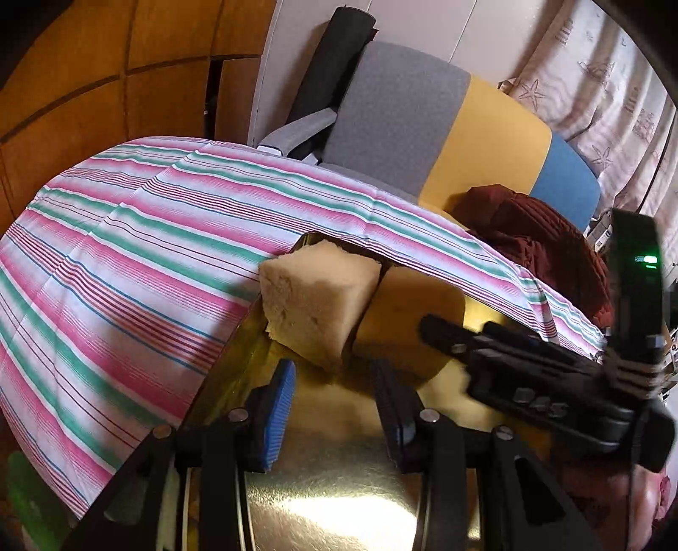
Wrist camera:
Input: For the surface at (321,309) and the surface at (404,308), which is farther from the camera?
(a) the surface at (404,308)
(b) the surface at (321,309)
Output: a
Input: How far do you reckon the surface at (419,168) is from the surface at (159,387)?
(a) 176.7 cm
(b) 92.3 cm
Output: b
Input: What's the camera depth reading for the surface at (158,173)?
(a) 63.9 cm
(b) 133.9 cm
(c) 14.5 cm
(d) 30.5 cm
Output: d
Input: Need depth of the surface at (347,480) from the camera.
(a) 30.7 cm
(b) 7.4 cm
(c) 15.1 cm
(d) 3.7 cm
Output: c
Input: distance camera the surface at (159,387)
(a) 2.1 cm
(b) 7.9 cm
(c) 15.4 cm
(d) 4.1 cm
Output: c
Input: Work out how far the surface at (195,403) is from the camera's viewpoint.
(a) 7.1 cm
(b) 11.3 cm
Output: b
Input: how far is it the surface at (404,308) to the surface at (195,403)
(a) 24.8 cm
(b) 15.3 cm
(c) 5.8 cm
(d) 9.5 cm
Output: b
